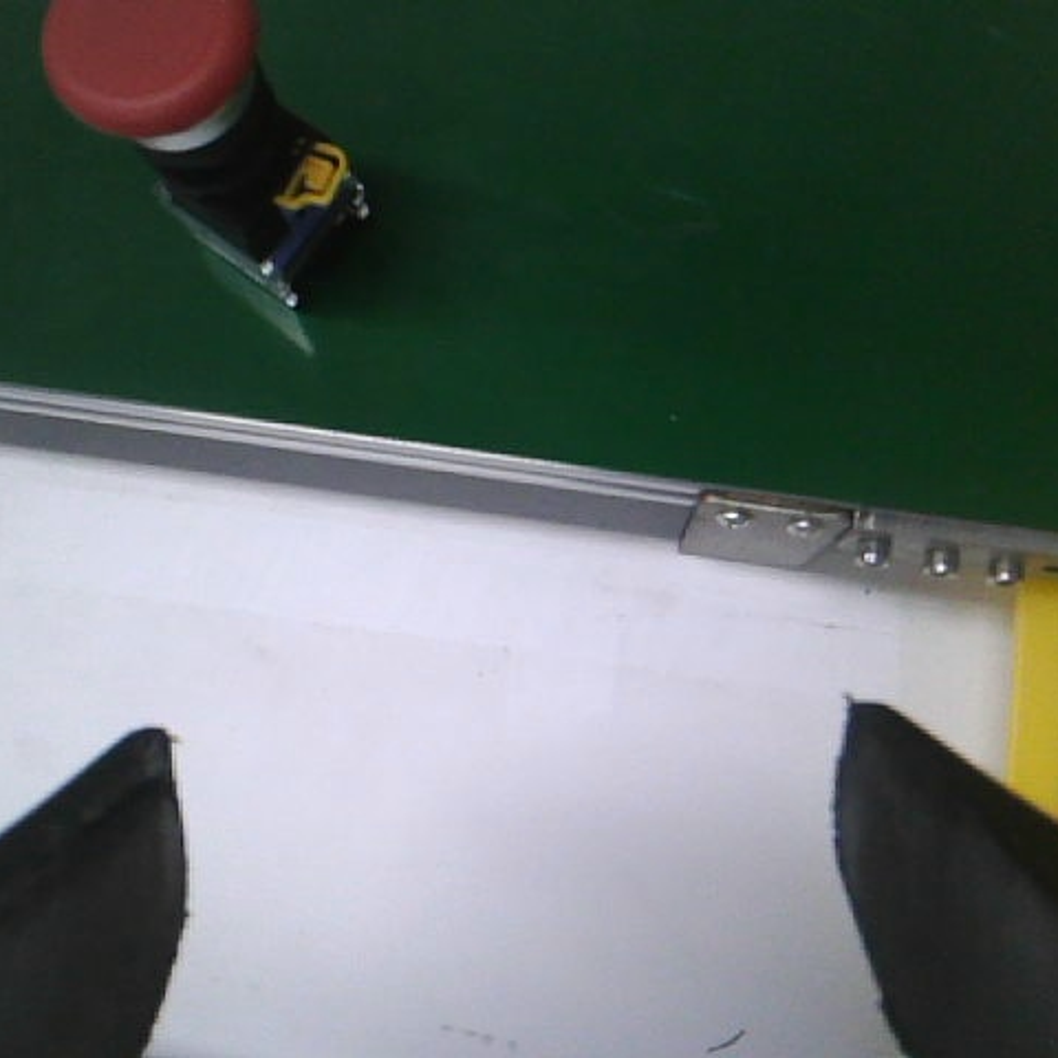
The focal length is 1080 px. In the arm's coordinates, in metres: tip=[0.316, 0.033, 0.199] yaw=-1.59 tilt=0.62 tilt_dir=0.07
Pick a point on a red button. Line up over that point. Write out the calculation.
Red button: pixel (142, 67)
Going straight down, the gripper lands at: (572, 794)
Error right in the picture ~ -0.063 m
Error up in the picture ~ 0.119 m
Picture right, in the arm's axes = (cos(yaw), sin(yaw)) = (cos(-1.59), sin(-1.59)) = (-0.019, -1.000)
Picture up, in the arm's axes = (-sin(yaw), cos(yaw)) = (1.000, -0.019)
Move = error right * picture right + error up * picture up = -0.063 * (-0.019, -1.000) + 0.119 * (1.000, -0.019) = (0.120, 0.061) m
Goal = tip + move = (0.316, 0.033) + (0.120, 0.061) = (0.436, 0.094) m
Distance to move = sqrt(0.120**2 + 0.061**2) = 0.135 m
Already lined up (within 0.02 m)? 0.135 >= 0.02, so no
